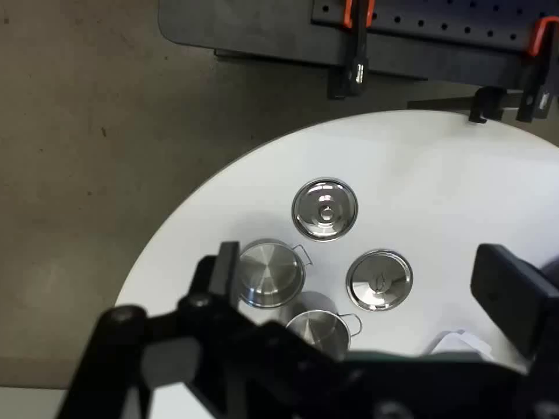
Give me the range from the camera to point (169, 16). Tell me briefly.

Looks like 18.2 in.

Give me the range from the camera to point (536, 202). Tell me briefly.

Looks like 24.5 in.

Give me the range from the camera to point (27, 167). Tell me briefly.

Looks like 52.1 in.

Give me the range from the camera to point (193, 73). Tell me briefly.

Looks like 50.4 in.

